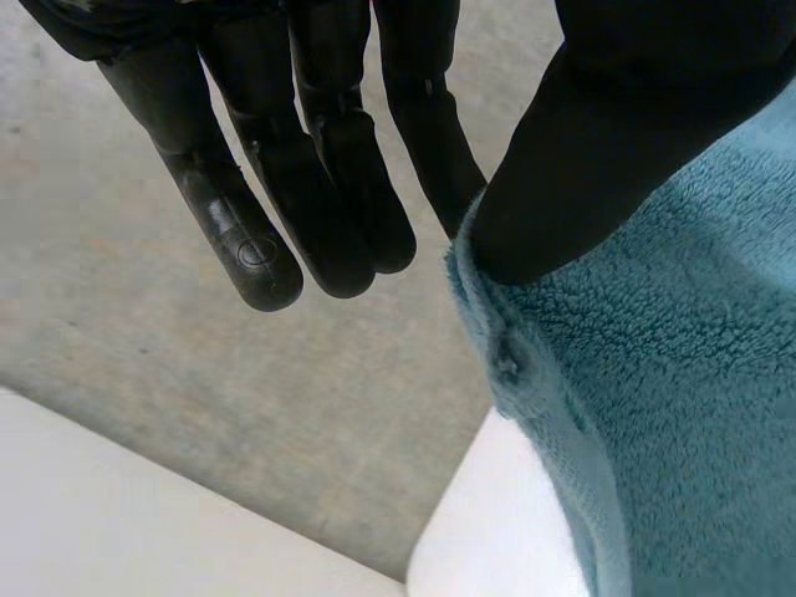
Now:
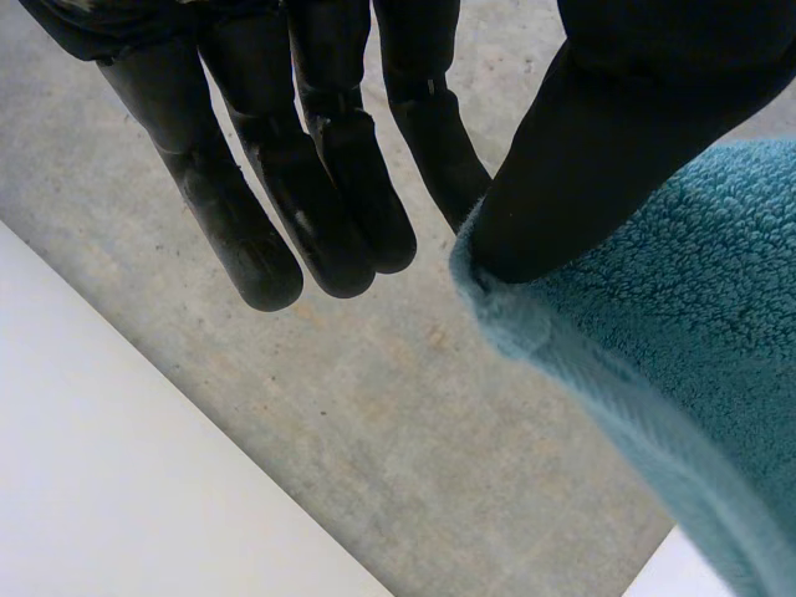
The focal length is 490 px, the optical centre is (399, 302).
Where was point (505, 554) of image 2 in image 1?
[358, 447]
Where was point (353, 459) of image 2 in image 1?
[187, 392]
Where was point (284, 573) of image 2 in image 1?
[118, 526]
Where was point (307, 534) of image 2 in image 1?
[147, 479]
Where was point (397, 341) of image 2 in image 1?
[213, 259]
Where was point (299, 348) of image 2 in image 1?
[97, 285]
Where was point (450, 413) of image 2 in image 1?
[284, 325]
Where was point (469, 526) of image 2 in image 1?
[320, 431]
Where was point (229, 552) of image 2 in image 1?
[39, 524]
